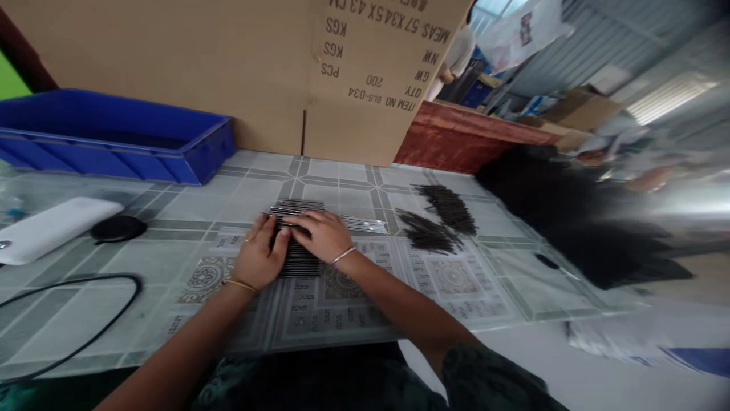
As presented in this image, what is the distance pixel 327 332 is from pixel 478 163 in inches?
37.99

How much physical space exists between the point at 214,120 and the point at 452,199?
2.537ft

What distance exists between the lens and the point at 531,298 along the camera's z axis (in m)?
0.437

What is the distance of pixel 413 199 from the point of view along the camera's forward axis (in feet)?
2.058

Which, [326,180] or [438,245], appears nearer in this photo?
[438,245]

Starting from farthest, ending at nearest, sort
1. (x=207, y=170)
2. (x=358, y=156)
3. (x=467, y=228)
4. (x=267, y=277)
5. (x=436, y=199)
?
(x=358, y=156), (x=436, y=199), (x=467, y=228), (x=207, y=170), (x=267, y=277)

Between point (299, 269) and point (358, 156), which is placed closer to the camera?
point (299, 269)

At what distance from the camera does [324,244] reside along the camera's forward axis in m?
0.289

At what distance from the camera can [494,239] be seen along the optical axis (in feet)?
1.864

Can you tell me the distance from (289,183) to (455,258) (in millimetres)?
533

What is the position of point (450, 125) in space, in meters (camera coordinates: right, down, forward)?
(0.336, -0.394, 0.650)

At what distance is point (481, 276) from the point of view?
0.446 meters

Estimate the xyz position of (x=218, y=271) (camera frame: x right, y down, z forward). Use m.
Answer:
(-0.241, 0.147, 0.315)

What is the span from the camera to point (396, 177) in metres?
0.707

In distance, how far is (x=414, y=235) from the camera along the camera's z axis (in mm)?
486

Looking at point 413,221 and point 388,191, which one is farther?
point 388,191

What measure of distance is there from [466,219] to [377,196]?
29.2 cm

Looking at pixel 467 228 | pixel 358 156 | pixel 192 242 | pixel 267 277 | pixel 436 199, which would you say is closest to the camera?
pixel 267 277

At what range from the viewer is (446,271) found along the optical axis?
0.431 metres

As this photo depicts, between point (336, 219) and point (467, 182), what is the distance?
0.759 meters

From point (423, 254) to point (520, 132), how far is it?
29.57 inches

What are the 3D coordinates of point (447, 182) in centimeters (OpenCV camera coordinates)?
(39.0, -14.7, 77.5)

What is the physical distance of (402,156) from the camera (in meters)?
0.756
